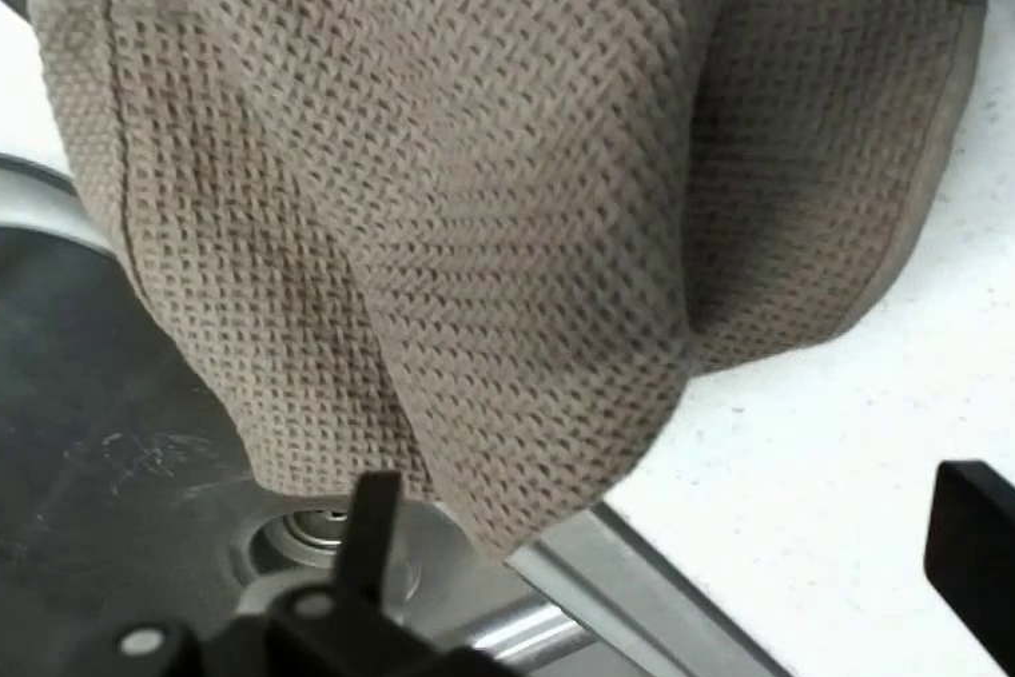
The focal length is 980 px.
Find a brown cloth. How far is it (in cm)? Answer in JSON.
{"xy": [508, 170], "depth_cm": 18.7}
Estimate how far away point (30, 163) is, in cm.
26.1
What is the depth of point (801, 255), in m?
0.227
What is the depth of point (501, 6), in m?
0.177
